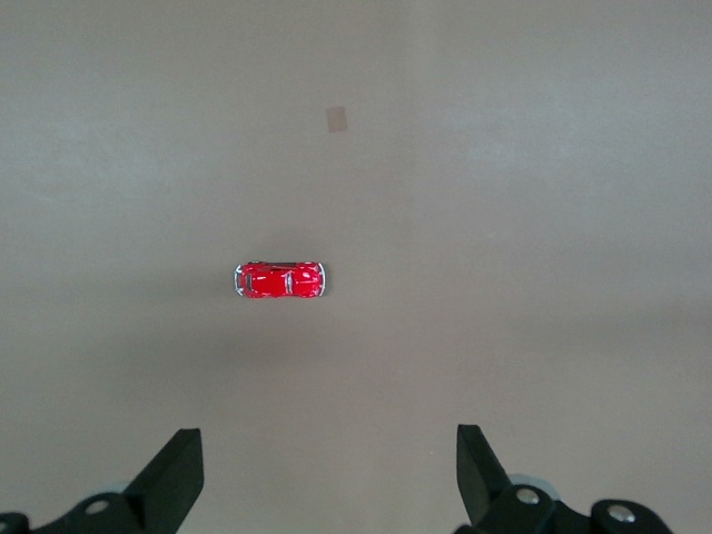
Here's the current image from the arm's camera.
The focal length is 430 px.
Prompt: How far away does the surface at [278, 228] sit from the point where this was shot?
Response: ~559 millimetres

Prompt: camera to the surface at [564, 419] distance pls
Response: ~598 millimetres

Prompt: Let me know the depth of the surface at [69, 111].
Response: ~537 millimetres

